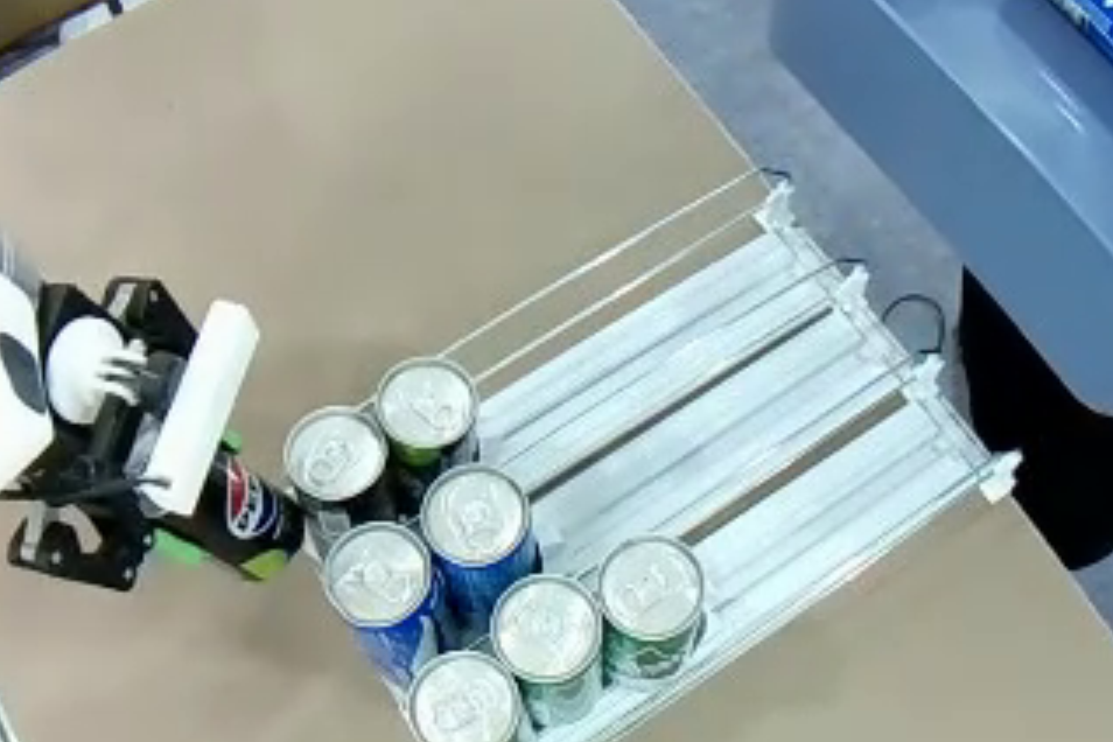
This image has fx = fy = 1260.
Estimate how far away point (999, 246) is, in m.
0.510
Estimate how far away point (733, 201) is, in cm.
82.5
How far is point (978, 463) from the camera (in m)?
0.758
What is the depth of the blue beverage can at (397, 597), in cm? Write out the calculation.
Real size ≈ 4.6 cm
Edges: (352, 627), (434, 574)
Size in the image = √((434 - 352)² + (627 - 574)²) = 98 px
Distance from the camera = focal length × real size / size in the image = 1260 × 4.6 / 98 = 59.1 cm
